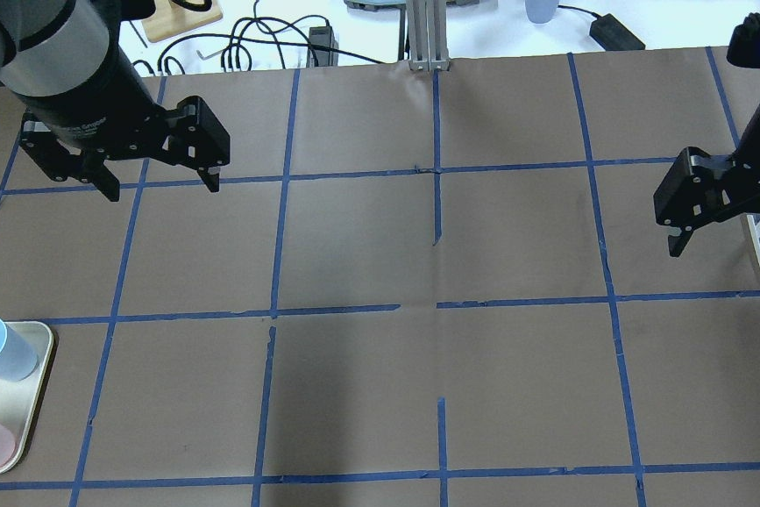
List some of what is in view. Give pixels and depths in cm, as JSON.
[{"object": "black coiled cables on desk", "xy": [312, 32], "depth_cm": 121.6}, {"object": "blue cup on desk", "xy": [538, 11], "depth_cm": 118.9}, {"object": "aluminium frame post", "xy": [427, 27], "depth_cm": 98.5}, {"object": "black power adapter", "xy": [607, 32], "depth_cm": 116.2}]
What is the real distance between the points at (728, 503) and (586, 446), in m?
0.18
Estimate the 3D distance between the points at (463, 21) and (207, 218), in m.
0.66
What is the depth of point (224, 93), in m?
1.08
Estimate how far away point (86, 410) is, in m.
0.85
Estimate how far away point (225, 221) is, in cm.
96.5
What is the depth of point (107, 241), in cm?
95.9
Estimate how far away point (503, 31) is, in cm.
120.9
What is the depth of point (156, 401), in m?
0.85
